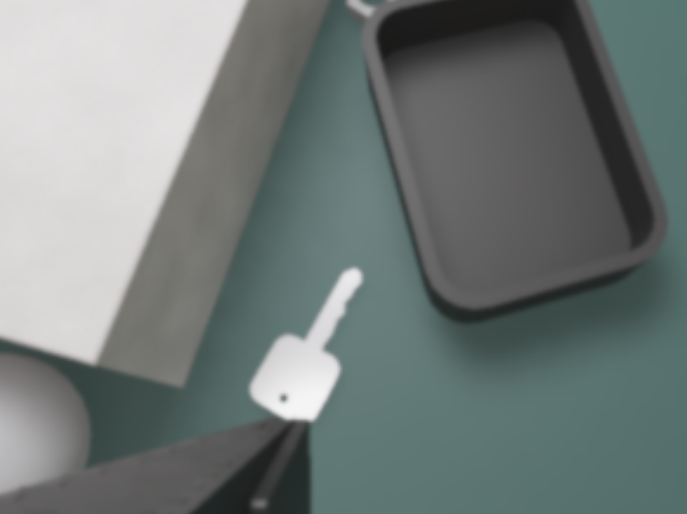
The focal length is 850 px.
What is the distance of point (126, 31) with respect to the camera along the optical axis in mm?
252

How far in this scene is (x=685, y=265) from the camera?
31.1 cm

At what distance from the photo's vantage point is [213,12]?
252mm

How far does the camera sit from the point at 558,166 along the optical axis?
32.0 centimetres

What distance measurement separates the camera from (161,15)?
0.829 ft

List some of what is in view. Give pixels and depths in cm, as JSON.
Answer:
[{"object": "box", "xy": [3, 8], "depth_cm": 25.7}, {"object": "tray", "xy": [511, 142], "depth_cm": 32.4}, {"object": "key", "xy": [305, 361], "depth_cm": 31.3}]

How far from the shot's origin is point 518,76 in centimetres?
33.0

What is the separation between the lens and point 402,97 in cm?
33.2
